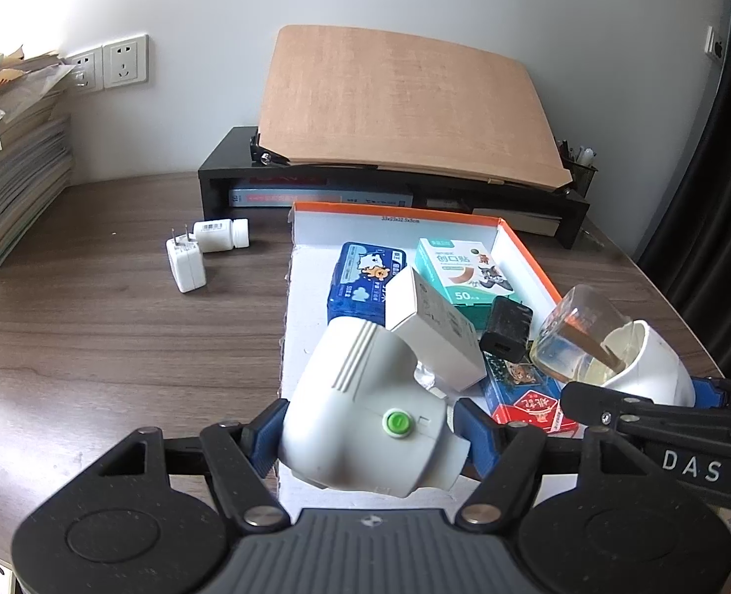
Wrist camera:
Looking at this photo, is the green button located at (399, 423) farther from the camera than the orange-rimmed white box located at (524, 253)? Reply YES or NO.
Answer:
NO
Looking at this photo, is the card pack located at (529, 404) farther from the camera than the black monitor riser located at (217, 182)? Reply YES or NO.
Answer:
NO
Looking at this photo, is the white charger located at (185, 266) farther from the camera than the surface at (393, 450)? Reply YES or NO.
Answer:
YES
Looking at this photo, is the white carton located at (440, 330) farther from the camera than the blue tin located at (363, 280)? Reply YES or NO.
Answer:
NO
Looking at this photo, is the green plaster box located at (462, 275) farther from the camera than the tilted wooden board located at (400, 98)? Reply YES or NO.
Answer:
NO
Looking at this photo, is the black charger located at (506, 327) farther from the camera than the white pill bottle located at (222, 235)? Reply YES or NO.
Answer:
NO
